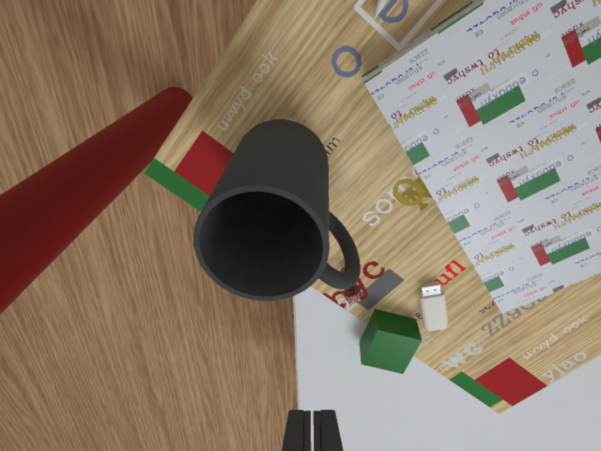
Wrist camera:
| measured depth of the book at x=507, y=137 | 26.1 cm. |
| larger camera distance the plug at x=433, y=306 or the mug at x=270, y=225 | The plug. |
| the bolt at x=351, y=292 depth from viewpoint | 34.1 cm. |
| camera depth of the point at x=115, y=214 | 112.1 cm. |
| the block at x=389, y=341 range from camera | 34.3 cm. |
| the point at x=232, y=146 or the point at x=46, y=89 farther away | The point at x=46, y=89. |
